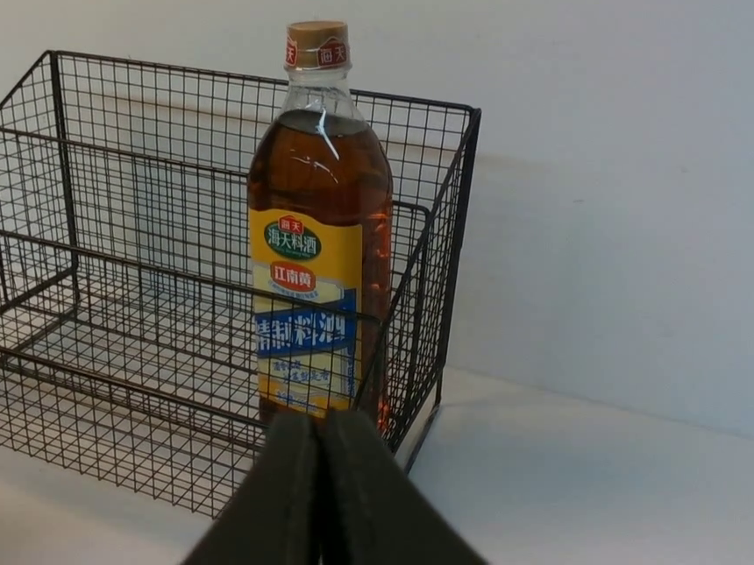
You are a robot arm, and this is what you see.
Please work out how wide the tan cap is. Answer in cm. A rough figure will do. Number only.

3

